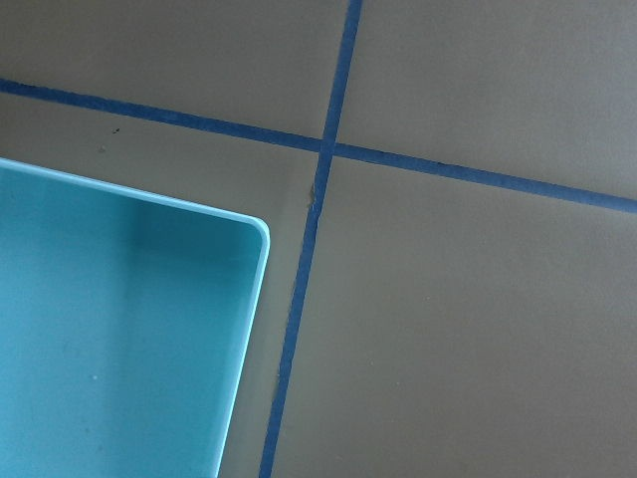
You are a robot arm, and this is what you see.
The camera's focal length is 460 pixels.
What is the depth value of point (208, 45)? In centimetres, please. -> 34.7 centimetres
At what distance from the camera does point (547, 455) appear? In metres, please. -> 0.380 metres
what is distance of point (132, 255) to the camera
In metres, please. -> 0.359 metres
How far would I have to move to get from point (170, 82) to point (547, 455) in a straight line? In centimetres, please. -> 42.6 centimetres
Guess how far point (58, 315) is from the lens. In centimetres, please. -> 36.2 centimetres
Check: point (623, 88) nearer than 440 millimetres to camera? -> Yes
